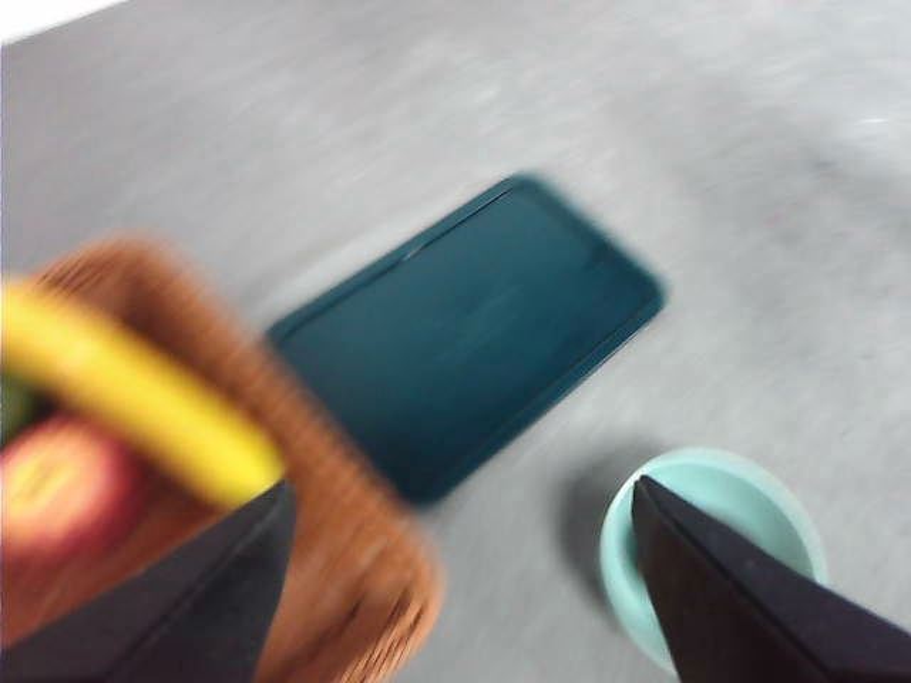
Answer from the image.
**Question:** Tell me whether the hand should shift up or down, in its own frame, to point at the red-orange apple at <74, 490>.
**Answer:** Down.

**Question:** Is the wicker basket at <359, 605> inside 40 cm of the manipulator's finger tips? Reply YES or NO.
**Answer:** YES.

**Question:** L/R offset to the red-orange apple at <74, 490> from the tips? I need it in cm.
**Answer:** 18.5 cm left.

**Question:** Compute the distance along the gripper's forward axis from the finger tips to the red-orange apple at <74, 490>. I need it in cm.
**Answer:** 15.6 cm.

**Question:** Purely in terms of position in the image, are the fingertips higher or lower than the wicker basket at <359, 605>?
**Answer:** Higher.

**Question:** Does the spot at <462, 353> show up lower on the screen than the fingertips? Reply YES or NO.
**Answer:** NO.

